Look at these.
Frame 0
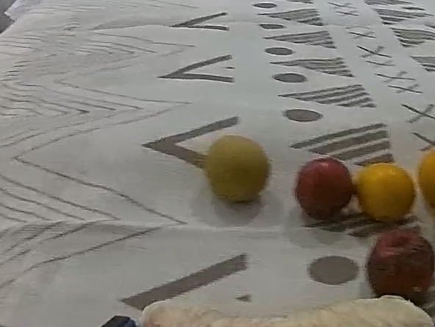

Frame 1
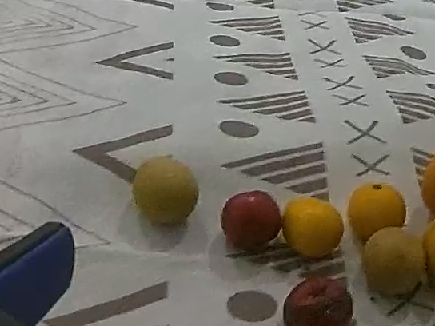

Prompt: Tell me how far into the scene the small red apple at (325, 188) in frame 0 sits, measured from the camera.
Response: That's 20.8 centimetres.

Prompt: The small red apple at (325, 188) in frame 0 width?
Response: Roughly 2.4 centimetres.

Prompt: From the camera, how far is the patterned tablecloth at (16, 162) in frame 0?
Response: Roughly 22.6 centimetres.

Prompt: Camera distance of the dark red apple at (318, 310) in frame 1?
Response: That's 19.2 centimetres.

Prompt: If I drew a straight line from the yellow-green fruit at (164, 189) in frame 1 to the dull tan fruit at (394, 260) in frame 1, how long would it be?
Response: roughly 9.2 centimetres

